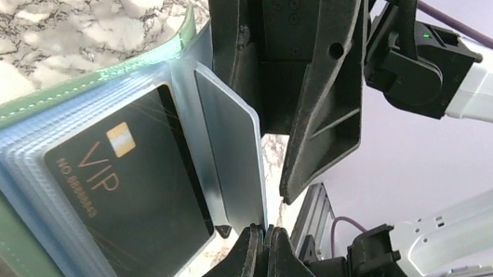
For my lab report, what is the width of the black card?
=> 5.5 centimeters
I'd like the distance from the camera to the black card.
=> 14.5 centimeters
